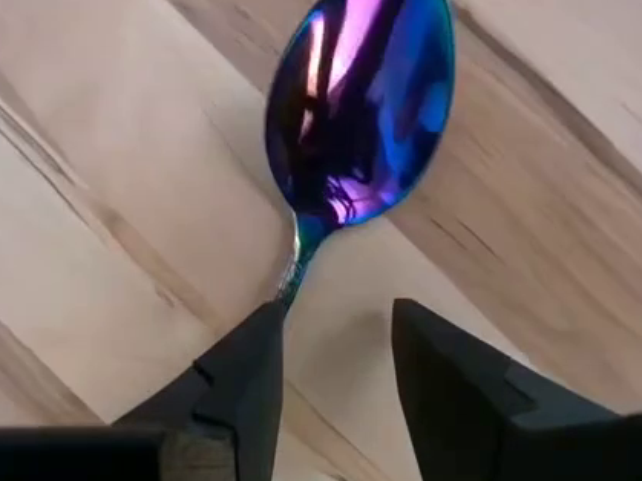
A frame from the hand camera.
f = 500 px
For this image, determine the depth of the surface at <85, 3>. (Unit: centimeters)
10.7 cm

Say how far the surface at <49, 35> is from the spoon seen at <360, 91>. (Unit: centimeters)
7.3 cm

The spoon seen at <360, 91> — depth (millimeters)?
95 mm

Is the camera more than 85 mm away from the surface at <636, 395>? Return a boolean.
true

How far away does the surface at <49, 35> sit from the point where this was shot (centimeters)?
10.8 cm

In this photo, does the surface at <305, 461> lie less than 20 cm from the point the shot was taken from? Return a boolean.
true

